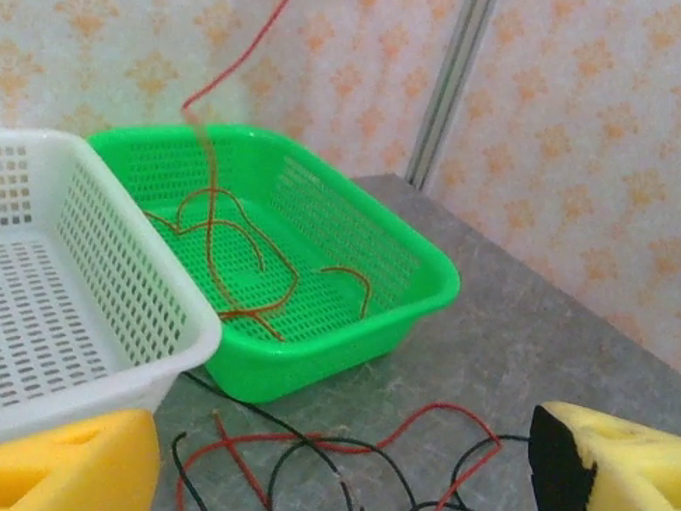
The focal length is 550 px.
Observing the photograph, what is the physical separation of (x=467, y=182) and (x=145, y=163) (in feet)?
1.74

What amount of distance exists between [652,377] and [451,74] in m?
0.52

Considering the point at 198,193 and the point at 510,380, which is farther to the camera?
the point at 198,193

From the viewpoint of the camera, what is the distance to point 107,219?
0.47 metres

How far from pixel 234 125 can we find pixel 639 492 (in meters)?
0.67

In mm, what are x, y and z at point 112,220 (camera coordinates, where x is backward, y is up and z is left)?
(-466, 30, 194)

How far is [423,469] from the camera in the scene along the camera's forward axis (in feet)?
1.47

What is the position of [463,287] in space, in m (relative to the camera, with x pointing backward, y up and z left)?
(-0.696, -0.040, -0.154)

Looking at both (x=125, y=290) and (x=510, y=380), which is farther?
(x=510, y=380)

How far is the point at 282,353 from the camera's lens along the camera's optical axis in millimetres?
377

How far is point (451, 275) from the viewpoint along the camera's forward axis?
0.52 m

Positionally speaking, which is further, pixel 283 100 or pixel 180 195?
pixel 283 100

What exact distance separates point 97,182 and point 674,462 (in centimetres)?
50.2

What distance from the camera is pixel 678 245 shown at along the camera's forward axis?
0.70 metres

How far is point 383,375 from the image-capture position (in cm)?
52.6

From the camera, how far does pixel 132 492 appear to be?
0.280 feet

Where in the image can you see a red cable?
[261, 32]

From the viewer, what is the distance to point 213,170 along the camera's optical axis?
2.243 feet
